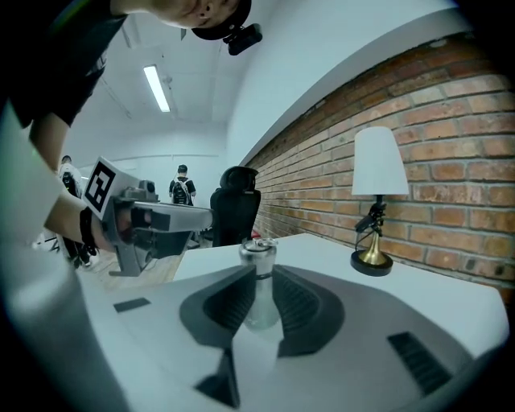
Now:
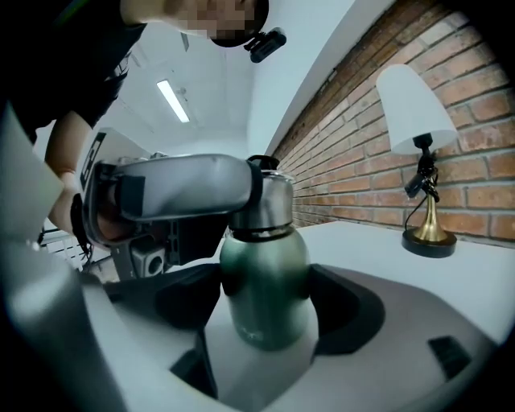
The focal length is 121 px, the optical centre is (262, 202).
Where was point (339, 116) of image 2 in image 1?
[317, 143]
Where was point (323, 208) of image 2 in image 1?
[293, 220]
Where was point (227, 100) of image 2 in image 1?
[212, 95]
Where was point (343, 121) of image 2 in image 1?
[320, 149]
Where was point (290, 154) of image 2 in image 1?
[268, 164]
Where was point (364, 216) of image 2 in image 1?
[327, 232]
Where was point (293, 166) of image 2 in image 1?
[270, 176]
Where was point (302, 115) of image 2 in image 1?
[285, 132]
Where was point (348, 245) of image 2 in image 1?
[310, 259]
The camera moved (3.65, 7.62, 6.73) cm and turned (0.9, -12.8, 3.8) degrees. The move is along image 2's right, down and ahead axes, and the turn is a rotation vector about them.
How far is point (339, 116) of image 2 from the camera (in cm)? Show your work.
Match in image 1: (317, 143)
Lens distortion: too large to triangulate
Estimated depth ≈ 44.1 cm
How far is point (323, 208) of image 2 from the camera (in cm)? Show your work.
Match in image 1: (293, 220)
Lens distortion: small
Without the rotation = (293, 220) rotated by (-0.9, 12.8, -3.8) degrees = (326, 220)
Disparity in y = 220 - 208 = 12 px
Pixels from centre = 220 - 202 = 18 px
Depth = (focal length × move down - pixels from centre × move ahead) / disparity = (121 × 7.62 - 18 × 6.73) / 12 = (922.02 - 121.14) / 12 = 800.88 / 12 = 66.7 cm
